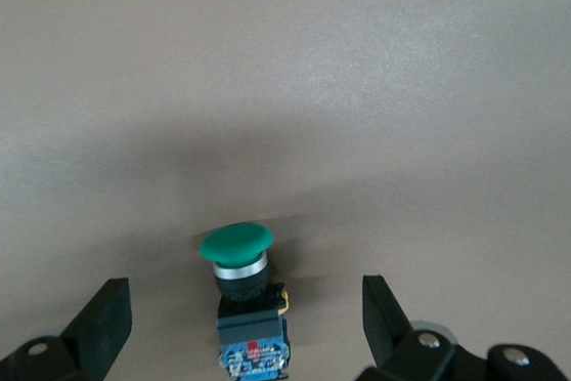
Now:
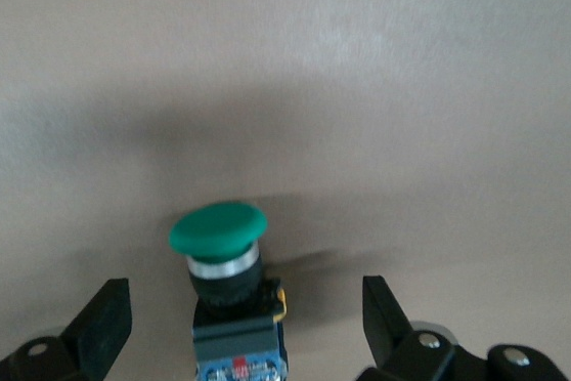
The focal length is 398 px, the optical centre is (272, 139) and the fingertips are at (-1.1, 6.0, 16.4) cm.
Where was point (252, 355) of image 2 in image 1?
[262, 340]
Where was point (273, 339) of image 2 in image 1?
[278, 328]
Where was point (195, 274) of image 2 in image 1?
[219, 276]
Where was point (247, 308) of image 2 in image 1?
[258, 304]
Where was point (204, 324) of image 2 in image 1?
[226, 315]
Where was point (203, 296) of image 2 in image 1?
[225, 293]
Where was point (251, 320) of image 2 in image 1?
[261, 313]
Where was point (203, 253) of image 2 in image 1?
[224, 260]
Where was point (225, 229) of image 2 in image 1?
[241, 243]
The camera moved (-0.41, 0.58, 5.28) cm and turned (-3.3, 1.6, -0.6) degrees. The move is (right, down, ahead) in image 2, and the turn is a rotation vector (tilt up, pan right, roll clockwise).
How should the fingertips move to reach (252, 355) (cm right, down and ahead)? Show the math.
Match in image 1: (262, 340)
Lens distortion: small
Corrected for the turn = (262, 340) rotated by (3.3, -1.6, 0.6) degrees = (249, 312)
Disparity in y = 312 − 355 = -43 px
Pixels from centre = 312 − 139 = 173 px
Depth = (focal length × move down − pixels from centre × move ahead) / disparity = (398 × 0.58 − 173 × 5.28) / (-43) = (230.84 − 913.44) / (-43) = -682.6 / (-43) = 15.9 cm
Right of the camera = (x − centre x) × depth / focal length = (252 − 272) × 15.9 / 398 = -0.8 cm
Down from the camera = (y − centre y) × depth / focal length = (355 − 139) × 15.9 / 398 = 8.6 cm
Offset = (right, down, depth) − fingertips = (-0.8, 8.6, 15.9) − (-1.1, 6.0, 16.4) = (0.3, 2.6, -0.5) cm
Is that point where the fingertips would close? no
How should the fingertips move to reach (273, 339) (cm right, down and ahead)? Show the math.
Match in image 1: (278, 328)
Lens distortion: small
Corrected for the turn = (278, 328) rotated by (3.3, -1.6, 0.6) degrees = (265, 301)
Disparity in y = 301 − 339 = -38 px
Pixels from centre = 301 − 139 = 162 px
Depth = (focal length × move down − pixels from centre × move ahead) / disparity = (398 × 0.58 − 162 × 5.28) / (-38) = (230.84 − 855.36) / (-38) = -624.52 / (-38) = 16.4 cm
Right of the camera = (x − centre x) × depth / focal length = (273 − 272) × 16.4 / 398 = 0.0 cm
Down from the camera = (y − centre y) × depth / focal length = (339 − 139) × 16.4 / 398 = 8.2 cm
Offset = (right, down, depth) − fingertips = (0.0, 8.2, 16.4) − (-1.1, 6.0, 16.4) = (1.1, 2.2, 0.0) cm
Is that point where the fingertips would close? no
